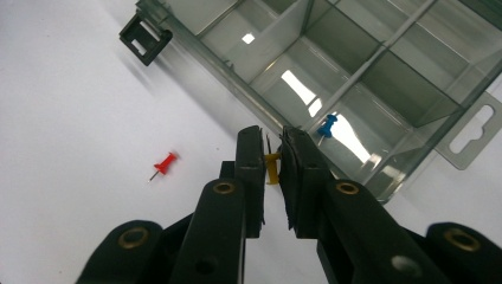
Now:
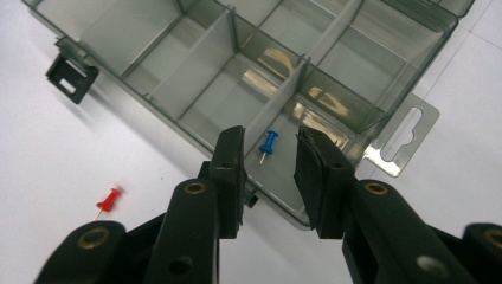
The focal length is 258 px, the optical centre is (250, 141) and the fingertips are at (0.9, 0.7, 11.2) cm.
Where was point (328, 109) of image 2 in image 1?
[388, 100]
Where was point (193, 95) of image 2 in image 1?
[257, 71]
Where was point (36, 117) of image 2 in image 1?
[98, 76]
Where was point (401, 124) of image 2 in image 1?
[472, 120]
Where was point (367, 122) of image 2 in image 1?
[427, 116]
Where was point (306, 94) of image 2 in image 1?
[368, 82]
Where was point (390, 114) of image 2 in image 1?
[465, 107]
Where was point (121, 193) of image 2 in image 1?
[176, 158]
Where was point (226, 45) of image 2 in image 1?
[297, 26]
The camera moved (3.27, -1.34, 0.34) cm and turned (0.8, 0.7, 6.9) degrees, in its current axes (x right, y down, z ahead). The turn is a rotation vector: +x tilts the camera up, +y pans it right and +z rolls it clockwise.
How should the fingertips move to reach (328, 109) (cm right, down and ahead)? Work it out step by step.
Same point in image 1: (388, 100)
Lens distortion: small
Corrected for the turn = (388, 100) rotated by (-0.8, -0.7, -6.9) degrees = (378, 88)
Shift in x = 378 - 328 = 50 px
Pixels from centre = 378 - 250 = 128 px
Depth = (focal length * move right - pixels from centre * move ahead) / shift = (258 * 3.27 - 128 * 0.34) / 50 = (843.66 - 43.52) / 50 = 800.14 / 50 = 16.0 cm
Right of the camera = (x - centre x) * depth / focal length = (328 - 250) * 16.0 / 258 = 4.8 cm
Down from the camera = (y - centre y) * depth / focal length = (109 - 141) * 16.0 / 258 = -2.0 cm
From the fingertips = (right, down, depth) - fingertips = (4.8, -2.0, 16.0) - (0.9, 0.7, 11.2) = (3.9, -2.7, 4.8) cm
Between the fingers? no
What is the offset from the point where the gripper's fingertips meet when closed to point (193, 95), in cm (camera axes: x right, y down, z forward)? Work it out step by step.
Same point in image 1: (257, 71)
Lens distortion: small
Corrected for the turn = (257, 71) rotated by (-0.8, -0.7, -6.9) degrees = (246, 75)
Shift in x = 246 - 193 = 53 px
Pixels from centre = 246 - 250 = -4 px
Depth = (focal length * move right - pixels from centre * move ahead) / shift = (258 * 3.27 - (-4) * 0.34) / 53 = (843.66 - (-1.36)) / 53 = 845.02 / 53 = 15.9 cm
Right of the camera = (x - centre x) * depth / focal length = (193 - 250) * 15.9 / 258 = -3.5 cm
Down from the camera = (y - centre y) * depth / focal length = (95 - 141) * 15.9 / 258 = -2.8 cm
From the fingertips = (right, down, depth) - fingertips = (-3.5, -2.8, 15.9) - (0.9, 0.7, 11.2) = (-4.4, -3.5, 4.7) cm
Between the fingers? no
